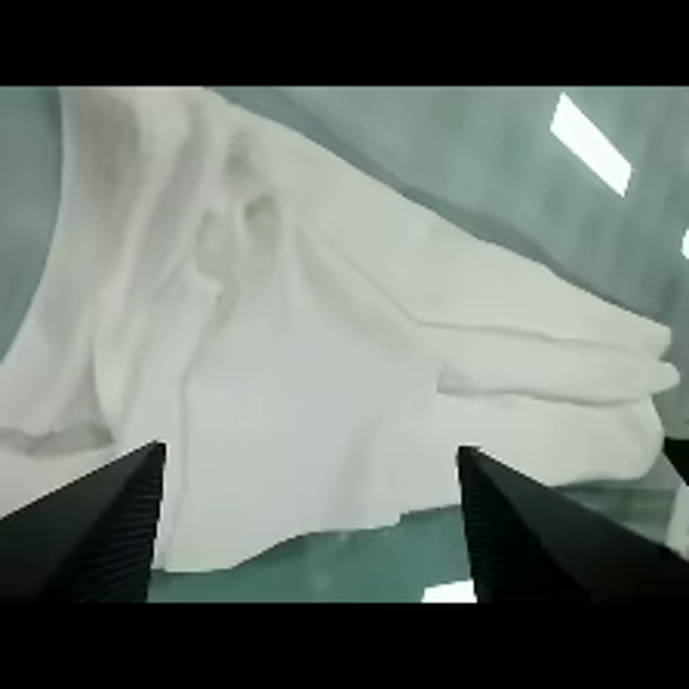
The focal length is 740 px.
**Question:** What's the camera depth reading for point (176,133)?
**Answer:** about 0.278 metres

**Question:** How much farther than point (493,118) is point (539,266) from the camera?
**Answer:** about 0.079 metres

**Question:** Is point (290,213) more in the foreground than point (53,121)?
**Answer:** no

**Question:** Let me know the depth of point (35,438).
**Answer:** about 0.268 metres

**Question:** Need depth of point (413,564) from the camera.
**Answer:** about 0.477 metres

